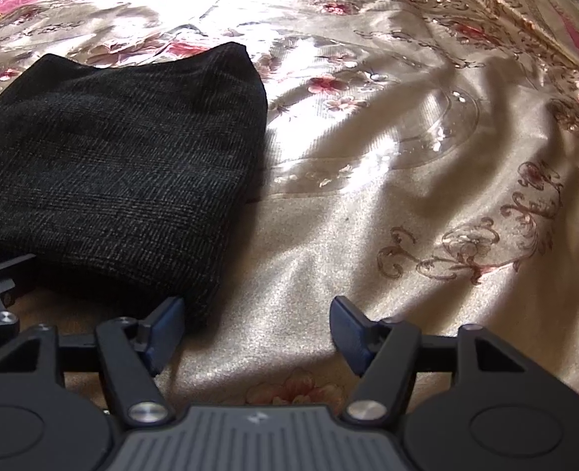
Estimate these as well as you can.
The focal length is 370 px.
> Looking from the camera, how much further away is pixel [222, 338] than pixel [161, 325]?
Around 6.9 cm, I think.
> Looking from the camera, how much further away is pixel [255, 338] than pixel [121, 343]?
Around 9.4 cm, I think.
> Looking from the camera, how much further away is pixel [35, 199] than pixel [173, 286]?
Around 2.6 cm, I think.
